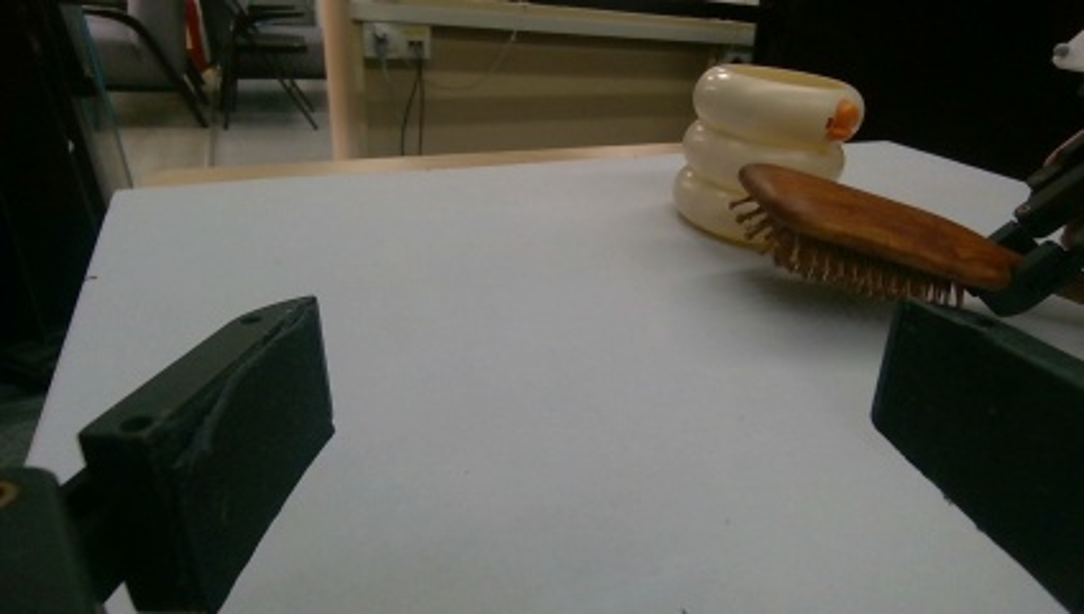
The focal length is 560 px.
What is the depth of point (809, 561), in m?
0.164
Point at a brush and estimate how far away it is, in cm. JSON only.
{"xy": [873, 231], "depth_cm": 25.3}
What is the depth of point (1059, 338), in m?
0.296
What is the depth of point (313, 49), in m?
2.941
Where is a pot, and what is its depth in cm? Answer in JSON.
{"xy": [770, 141], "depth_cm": 33.0}
